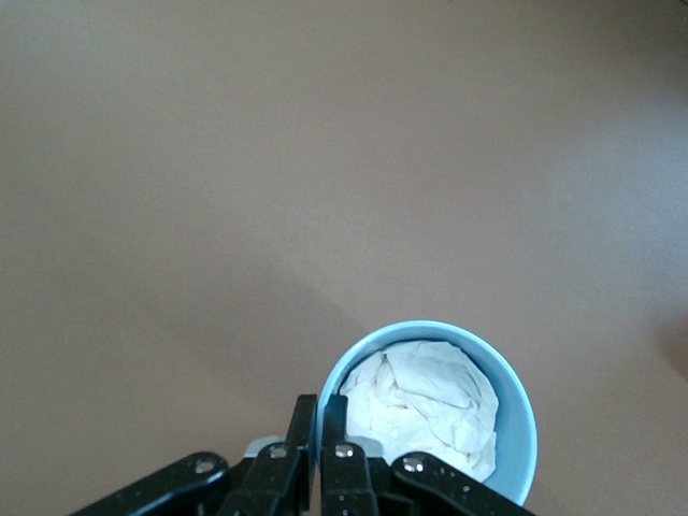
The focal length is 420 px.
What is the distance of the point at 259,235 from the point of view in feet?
0.922

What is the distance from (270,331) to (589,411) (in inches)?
8.00

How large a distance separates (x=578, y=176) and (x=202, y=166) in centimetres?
26.2

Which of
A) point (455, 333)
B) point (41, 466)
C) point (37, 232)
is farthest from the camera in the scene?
point (37, 232)

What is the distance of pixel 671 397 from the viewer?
0.253 metres

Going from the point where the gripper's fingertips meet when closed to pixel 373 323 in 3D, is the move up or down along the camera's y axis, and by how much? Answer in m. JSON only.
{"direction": "up", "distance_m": 0.024}

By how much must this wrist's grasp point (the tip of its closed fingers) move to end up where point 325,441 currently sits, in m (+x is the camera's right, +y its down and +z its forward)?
(0.004, -0.008, -0.038)

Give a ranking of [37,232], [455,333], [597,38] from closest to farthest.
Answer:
[455,333] → [37,232] → [597,38]

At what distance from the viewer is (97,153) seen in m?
0.298

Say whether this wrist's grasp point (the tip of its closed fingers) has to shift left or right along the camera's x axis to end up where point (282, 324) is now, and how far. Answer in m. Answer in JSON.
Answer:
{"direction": "left", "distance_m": 0.032}

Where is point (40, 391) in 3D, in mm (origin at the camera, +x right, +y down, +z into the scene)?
(-195, 82, 261)

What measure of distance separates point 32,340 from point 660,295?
0.408 metres

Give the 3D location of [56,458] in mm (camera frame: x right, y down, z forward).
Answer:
(-178, 120, 252)

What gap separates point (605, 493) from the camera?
0.794 ft

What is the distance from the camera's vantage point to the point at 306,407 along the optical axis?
149mm

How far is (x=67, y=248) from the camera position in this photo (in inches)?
11.11

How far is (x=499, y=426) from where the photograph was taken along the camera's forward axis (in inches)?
6.65

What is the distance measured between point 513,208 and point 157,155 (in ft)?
0.826

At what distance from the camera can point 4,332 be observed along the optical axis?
0.270 metres

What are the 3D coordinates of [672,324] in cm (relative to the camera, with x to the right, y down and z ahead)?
(20.7, 3.9, 26.3)

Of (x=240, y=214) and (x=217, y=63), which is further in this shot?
(x=217, y=63)

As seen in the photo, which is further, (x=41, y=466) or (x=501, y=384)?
(x=41, y=466)

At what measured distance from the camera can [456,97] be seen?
0.301 meters

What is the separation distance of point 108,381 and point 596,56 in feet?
1.342

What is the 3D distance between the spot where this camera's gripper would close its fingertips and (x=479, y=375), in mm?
67

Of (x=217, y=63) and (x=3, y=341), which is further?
(x=217, y=63)

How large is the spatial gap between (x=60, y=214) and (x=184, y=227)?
89 mm
